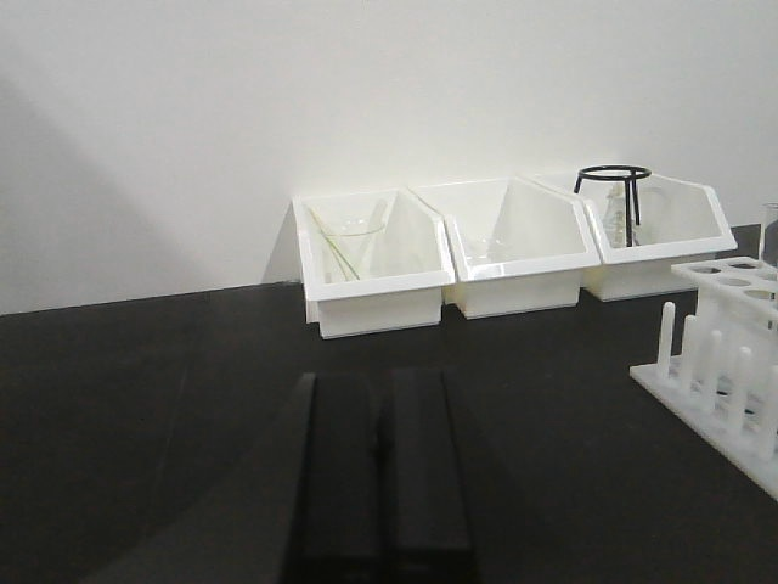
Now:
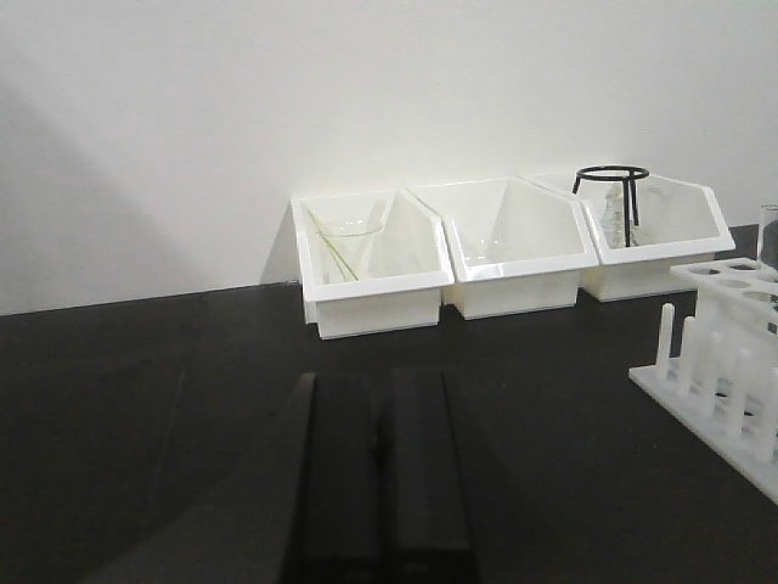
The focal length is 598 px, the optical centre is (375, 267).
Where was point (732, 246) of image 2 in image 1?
[733, 245]
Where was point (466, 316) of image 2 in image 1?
[467, 316]
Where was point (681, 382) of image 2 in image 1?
[682, 380]
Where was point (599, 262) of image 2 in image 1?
[601, 261]
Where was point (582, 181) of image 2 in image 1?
[584, 181]
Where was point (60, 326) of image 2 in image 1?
[63, 326]
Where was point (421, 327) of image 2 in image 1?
[422, 327]
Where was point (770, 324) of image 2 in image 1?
[770, 322]
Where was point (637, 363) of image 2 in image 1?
[638, 361]
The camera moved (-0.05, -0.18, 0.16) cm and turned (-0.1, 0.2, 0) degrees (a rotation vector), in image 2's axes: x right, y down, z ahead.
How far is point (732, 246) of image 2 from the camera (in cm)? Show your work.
In image 1: (733, 245)
Lens distortion: small
Corrected for the turn = (733, 245) rotated by (0.1, -0.2, 0) degrees = (730, 244)
Parallax in x = 730 - 732 = -2 px, too small to triangulate
Estimated depth ≈ 65.3 cm
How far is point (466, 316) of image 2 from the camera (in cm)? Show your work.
In image 1: (467, 316)
Lens distortion: small
Corrected for the turn = (467, 316) rotated by (0.1, -0.2, 0) degrees = (465, 315)
Parallax in x = 465 - 466 = -1 px, too small to triangulate
Estimated depth ≈ 65.4 cm
